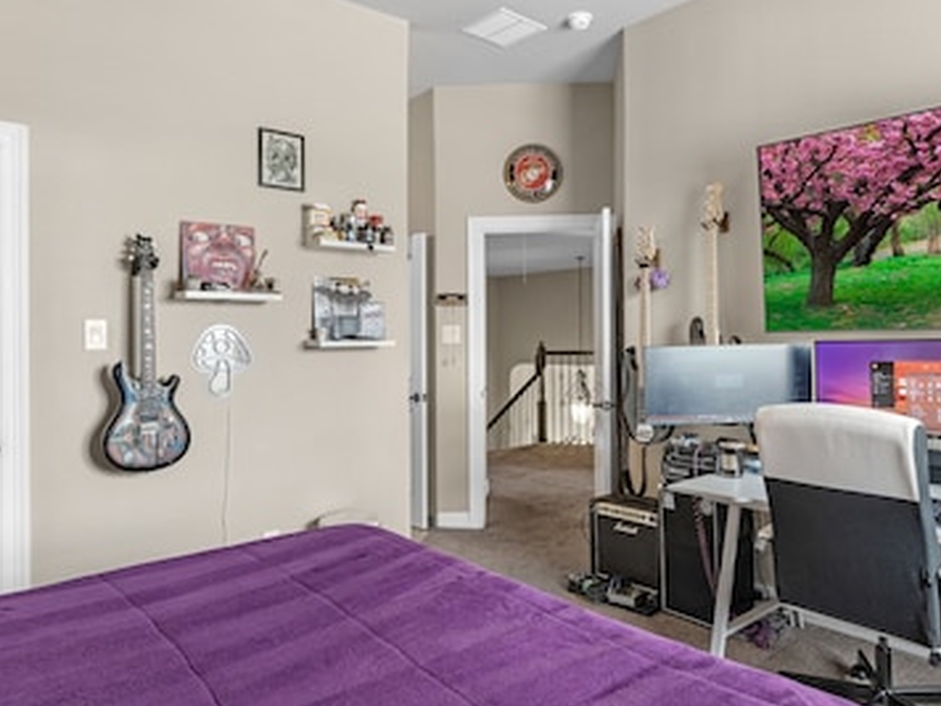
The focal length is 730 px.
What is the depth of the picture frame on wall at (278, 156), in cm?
327.7
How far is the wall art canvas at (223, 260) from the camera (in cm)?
310.0
